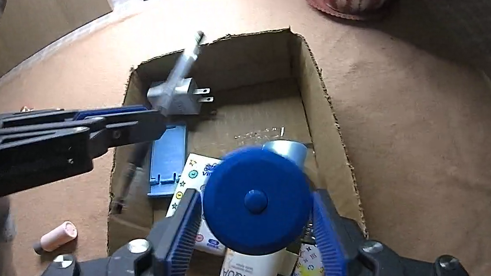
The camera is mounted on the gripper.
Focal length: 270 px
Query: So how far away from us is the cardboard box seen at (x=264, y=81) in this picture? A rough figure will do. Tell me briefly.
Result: 0.27 m or so.
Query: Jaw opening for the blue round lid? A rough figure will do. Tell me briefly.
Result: Best guess: 0.05 m.
